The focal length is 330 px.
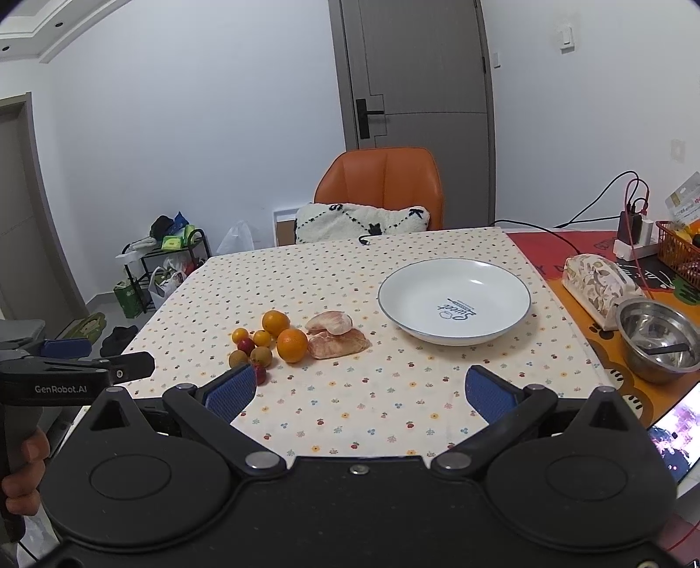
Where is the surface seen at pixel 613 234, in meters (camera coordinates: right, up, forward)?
(0.643, 0.138, 0.635)

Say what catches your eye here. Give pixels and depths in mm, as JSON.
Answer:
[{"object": "white plate", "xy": [455, 302], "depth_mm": 457}]

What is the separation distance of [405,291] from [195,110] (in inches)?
74.46

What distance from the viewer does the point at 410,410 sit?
307 mm

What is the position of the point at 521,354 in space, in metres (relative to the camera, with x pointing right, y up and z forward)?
(0.192, -0.078, 0.350)

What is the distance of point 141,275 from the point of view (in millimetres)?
2020

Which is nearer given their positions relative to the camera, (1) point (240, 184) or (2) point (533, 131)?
(2) point (533, 131)

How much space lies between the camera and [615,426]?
0.201 feet

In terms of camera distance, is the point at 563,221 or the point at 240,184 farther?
the point at 240,184

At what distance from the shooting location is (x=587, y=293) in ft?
1.287

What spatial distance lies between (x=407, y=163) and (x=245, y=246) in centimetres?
106.6

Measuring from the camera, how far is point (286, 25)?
136.6cm

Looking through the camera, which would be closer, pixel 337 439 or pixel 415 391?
pixel 337 439

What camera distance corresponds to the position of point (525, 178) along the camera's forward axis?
139.3 cm

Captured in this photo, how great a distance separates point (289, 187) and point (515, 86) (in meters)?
1.384

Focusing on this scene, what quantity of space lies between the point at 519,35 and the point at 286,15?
1.253 metres

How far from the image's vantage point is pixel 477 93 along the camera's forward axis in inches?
60.79

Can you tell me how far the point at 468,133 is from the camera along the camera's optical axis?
1.666 m
